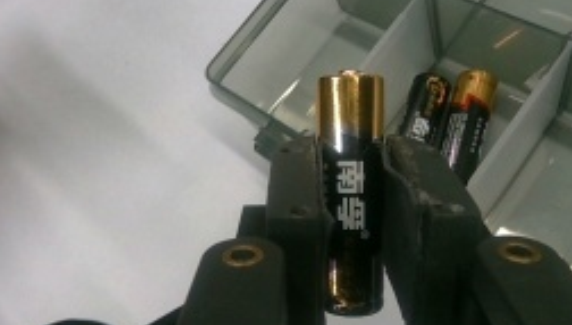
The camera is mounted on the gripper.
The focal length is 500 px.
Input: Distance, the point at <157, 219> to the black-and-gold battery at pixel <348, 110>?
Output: Looks like 139 millimetres.
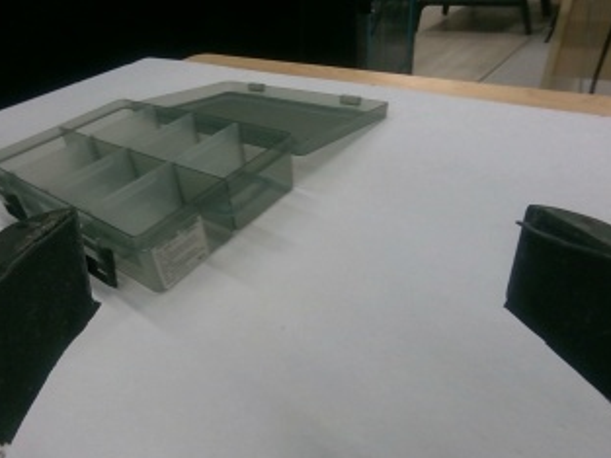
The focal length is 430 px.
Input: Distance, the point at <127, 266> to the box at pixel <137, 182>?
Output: Looks like 53 millimetres.
